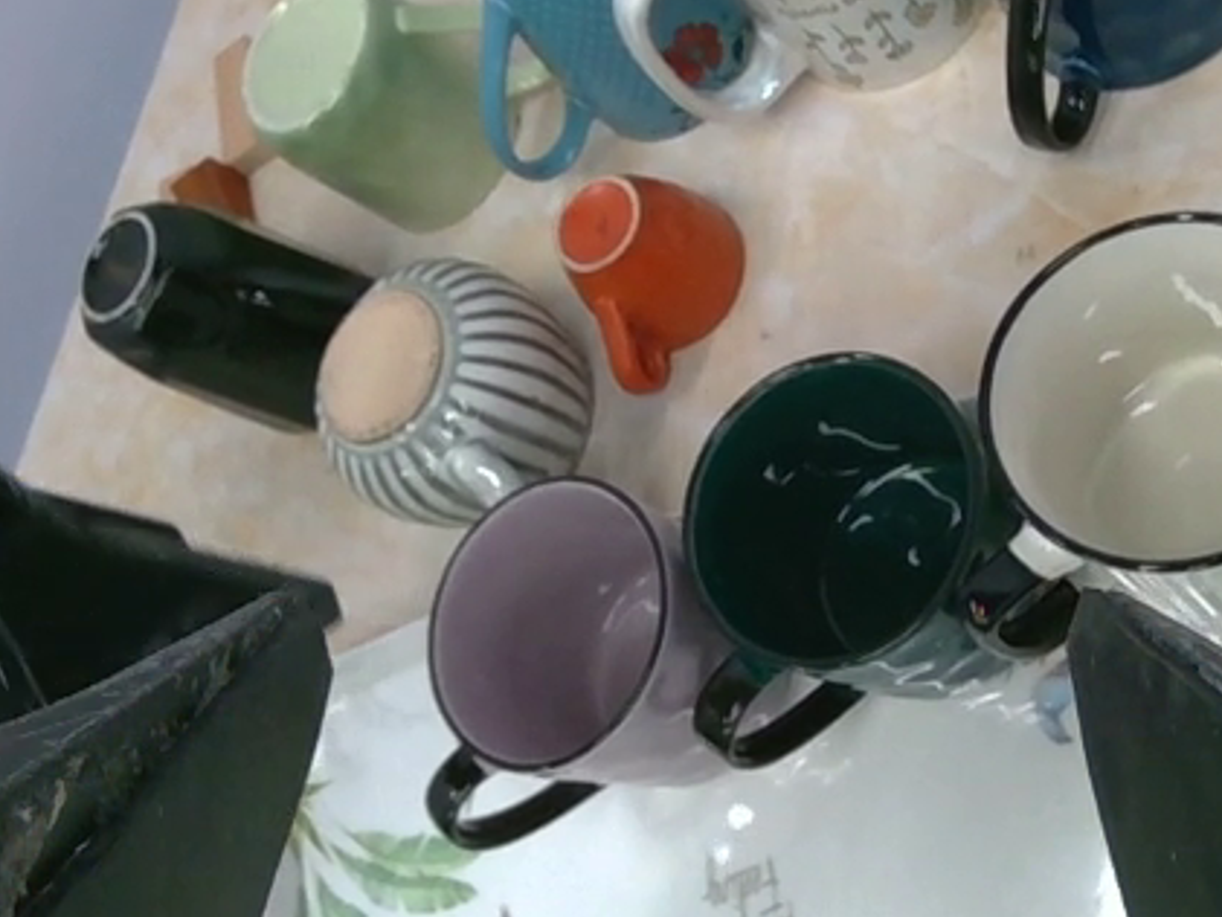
Were this image turned on its side counterclockwise, would the orange cup be shown below or above the green mug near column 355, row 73?
above
If the green mug's image x-coordinate (increasing rightward) were mistakenly reported using the orange cup's, would the value be too large or too small?
too large
